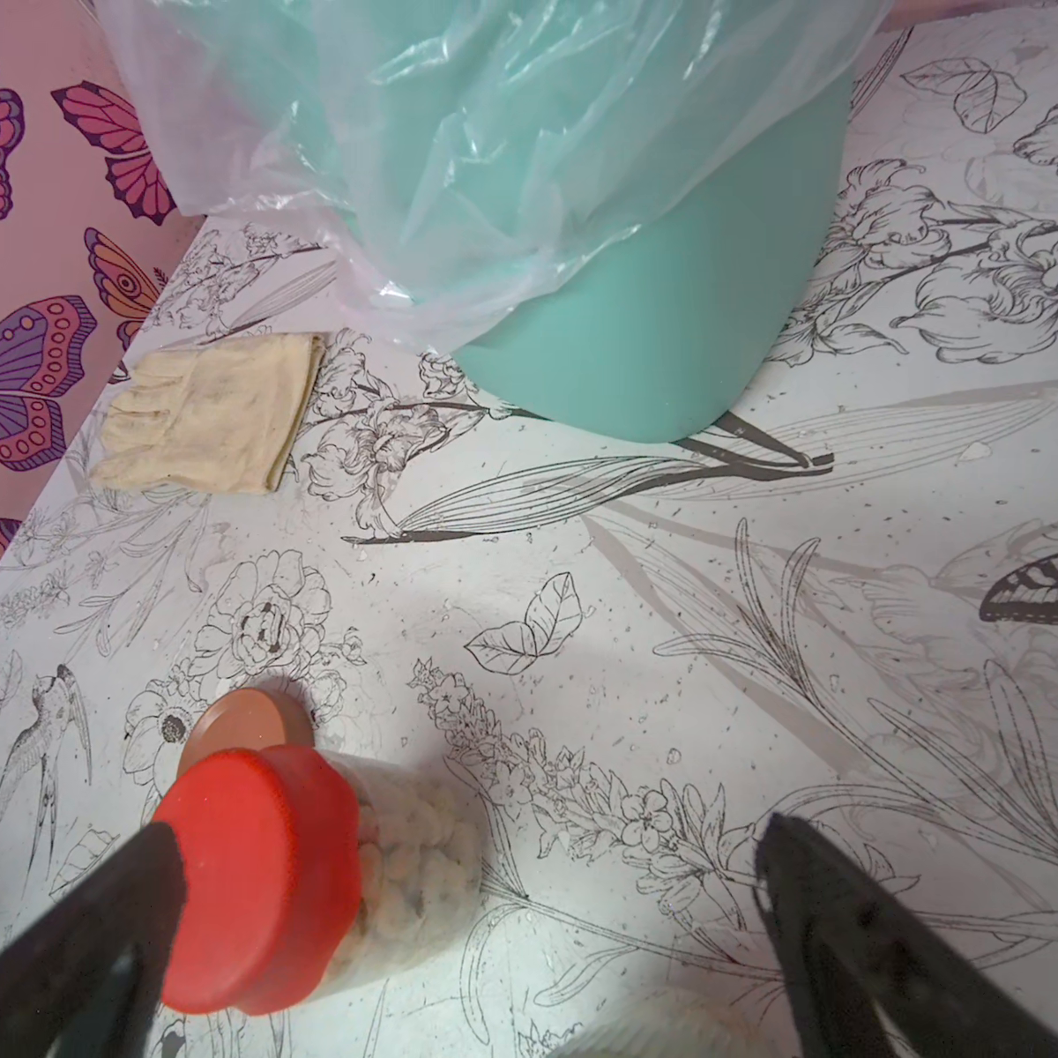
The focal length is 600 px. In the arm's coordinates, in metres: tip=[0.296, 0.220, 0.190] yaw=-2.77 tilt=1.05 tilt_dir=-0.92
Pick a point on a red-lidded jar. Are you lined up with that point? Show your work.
Red-lidded jar: at (279, 880)
Where the gripper would land if lowered vertically: (672, 877)
Error right in the picture ~ -0.085 m
Error up in the picture ~ -0.002 m
Picture right, in the arm's axes = (cos(yaw), sin(yaw)) = (cos(-2.77), sin(-2.77)) = (-0.932, -0.363)
Picture up, in the arm's axes = (-sin(yaw), cos(yaw)) = (0.363, -0.932)
Move = error right * picture right + error up * picture up = -0.085 * (-0.932, -0.363) + (-0.002) * (0.363, -0.932) = (0.078, 0.033) m
New position = tip + move = (0.296, 0.220) + (0.078, 0.033) = (0.374, 0.253) m
Length of the move = sqrt(0.078**2 + 0.033**2) = 0.085 m
Lined up (within 0.02 m)? 0.085 >= 0.02, so no
